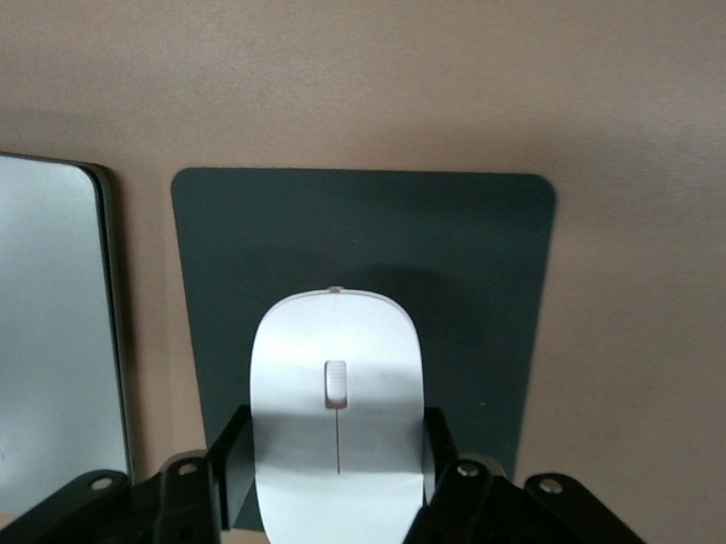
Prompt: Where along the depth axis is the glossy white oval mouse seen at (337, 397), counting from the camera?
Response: About 13.9 cm.

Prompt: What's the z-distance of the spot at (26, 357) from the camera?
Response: About 21.8 cm.

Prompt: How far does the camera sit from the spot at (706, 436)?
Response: About 20.2 cm.

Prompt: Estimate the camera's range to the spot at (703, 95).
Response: About 15.8 cm.

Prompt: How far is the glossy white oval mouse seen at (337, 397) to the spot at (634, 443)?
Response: About 15.8 cm.

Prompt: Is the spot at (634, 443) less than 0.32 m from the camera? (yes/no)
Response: Yes.

